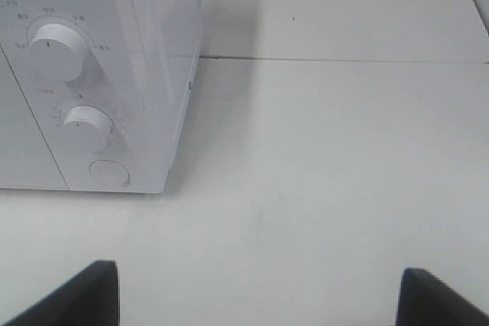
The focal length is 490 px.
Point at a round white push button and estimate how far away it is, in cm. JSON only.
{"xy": [108, 172], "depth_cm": 45.1}
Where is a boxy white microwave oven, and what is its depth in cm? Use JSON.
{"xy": [75, 47], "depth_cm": 33.7}
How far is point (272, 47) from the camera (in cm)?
65.0
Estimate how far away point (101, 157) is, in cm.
43.6
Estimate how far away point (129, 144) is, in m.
0.424
